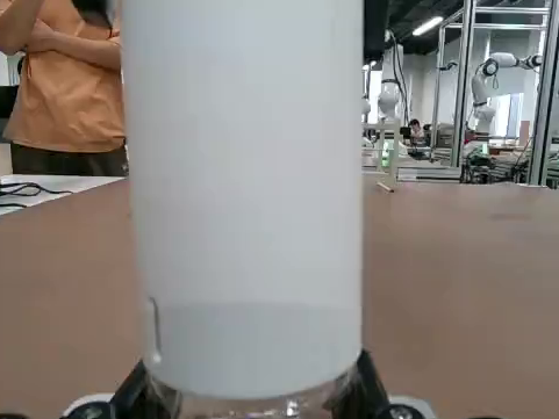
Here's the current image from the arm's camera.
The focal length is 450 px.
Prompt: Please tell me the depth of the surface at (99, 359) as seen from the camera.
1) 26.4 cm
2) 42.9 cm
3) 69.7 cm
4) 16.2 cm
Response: 1)

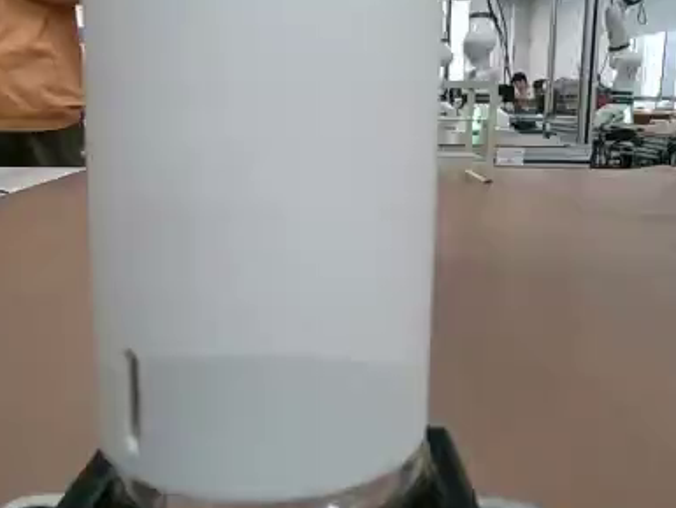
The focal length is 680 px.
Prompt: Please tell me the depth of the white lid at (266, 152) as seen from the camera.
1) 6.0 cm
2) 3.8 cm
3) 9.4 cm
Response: 3)

